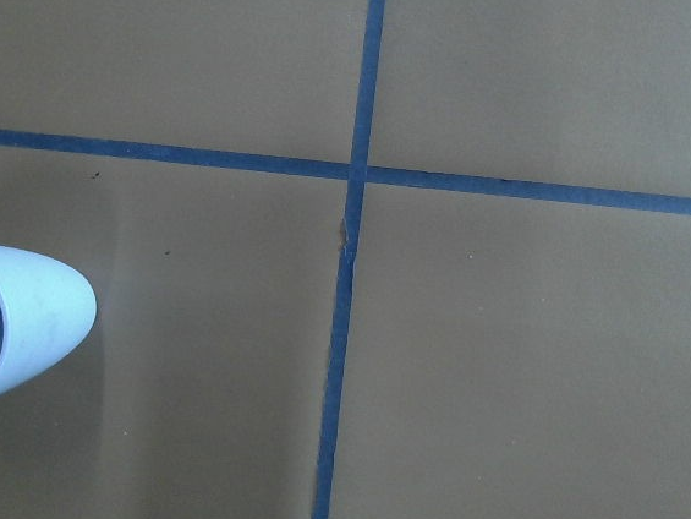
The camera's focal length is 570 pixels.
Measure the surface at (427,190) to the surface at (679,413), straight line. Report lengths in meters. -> about 0.200 m
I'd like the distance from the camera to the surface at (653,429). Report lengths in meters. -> about 0.337 m
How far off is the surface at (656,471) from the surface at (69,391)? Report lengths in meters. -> about 0.357 m
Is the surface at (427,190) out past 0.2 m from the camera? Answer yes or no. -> yes
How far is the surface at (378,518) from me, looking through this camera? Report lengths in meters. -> about 0.342 m
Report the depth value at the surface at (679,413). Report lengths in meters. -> about 0.336 m
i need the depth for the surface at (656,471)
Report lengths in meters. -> about 0.337 m
